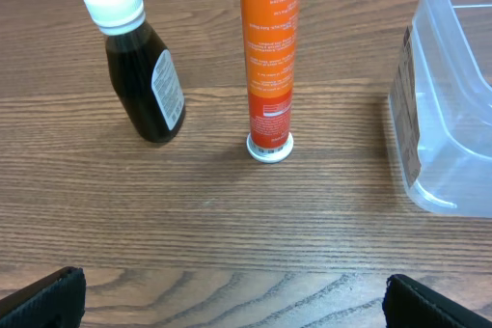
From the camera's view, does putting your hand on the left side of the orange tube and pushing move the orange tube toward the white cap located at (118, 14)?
No
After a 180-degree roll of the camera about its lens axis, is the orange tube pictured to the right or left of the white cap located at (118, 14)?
Left
